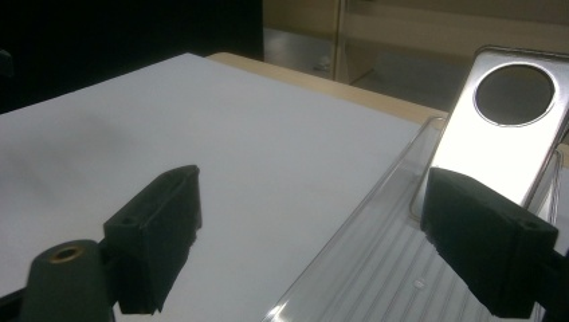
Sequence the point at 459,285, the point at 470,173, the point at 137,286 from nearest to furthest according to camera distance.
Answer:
the point at 137,286 < the point at 459,285 < the point at 470,173

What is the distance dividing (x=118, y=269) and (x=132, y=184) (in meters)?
0.291

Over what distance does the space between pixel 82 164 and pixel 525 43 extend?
1.673m

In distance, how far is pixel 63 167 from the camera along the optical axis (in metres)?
0.348

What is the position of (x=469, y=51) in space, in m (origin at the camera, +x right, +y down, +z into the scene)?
(0.904, -0.542, 1.411)

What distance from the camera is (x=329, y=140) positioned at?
377mm

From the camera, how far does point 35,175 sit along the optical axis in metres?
0.337

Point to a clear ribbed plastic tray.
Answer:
(375,275)

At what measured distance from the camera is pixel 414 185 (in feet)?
1.014

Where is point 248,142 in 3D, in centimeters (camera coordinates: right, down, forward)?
(-4.5, -2.5, 37.9)

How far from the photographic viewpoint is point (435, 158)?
0.869ft

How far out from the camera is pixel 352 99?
504 millimetres

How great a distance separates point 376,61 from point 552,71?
2.269 m

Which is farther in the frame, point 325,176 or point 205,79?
point 205,79

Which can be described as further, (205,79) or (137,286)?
(205,79)

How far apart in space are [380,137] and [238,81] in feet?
0.934

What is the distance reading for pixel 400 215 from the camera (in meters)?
0.279

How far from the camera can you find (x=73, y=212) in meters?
0.291
